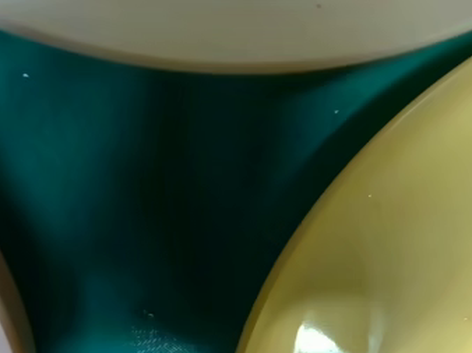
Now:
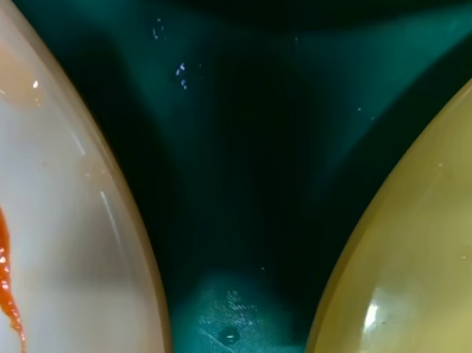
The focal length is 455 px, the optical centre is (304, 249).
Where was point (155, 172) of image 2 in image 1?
[26, 225]
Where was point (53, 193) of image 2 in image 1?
out of view
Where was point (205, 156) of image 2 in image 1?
[77, 210]
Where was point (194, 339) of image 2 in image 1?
out of view
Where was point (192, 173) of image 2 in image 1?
[64, 226]
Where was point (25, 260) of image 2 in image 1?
out of view
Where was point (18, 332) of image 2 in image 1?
out of view
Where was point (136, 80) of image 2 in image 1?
out of view
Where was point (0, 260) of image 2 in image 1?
out of view
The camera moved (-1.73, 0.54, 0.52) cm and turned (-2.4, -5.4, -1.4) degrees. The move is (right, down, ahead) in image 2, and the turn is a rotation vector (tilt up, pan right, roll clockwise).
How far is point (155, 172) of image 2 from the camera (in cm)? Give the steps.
In image 1: (26, 225)
Lens distortion: small
Without the rotation = (26, 225) rotated by (2.4, 5.4, 1.4) degrees = (82, 202)
Parallax in x = 82 - 155 = -73 px
Pixels from centre = 82 - 304 = -222 px
Depth = (focal length * move right - pixels from centre * move ahead) / parallax = (455 * (-1.73) - (-222) * 0.52) / (-73) = (-787.15 - (-115.44)) / (-73) = -671.71 / (-73) = 9.2 cm
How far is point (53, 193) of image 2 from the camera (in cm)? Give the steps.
In image 1: out of view, so can't triangulate
Depth by eye ~ 8.8 cm
